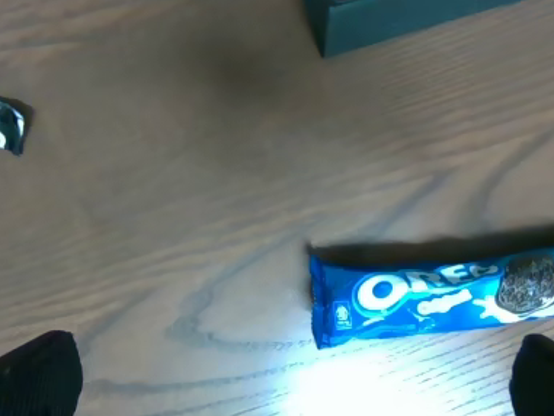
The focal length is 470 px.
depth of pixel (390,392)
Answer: 31.5 cm
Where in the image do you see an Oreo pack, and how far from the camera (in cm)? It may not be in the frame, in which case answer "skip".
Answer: (461,290), 27.2 cm
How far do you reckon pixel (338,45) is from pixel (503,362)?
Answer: 23.7 cm
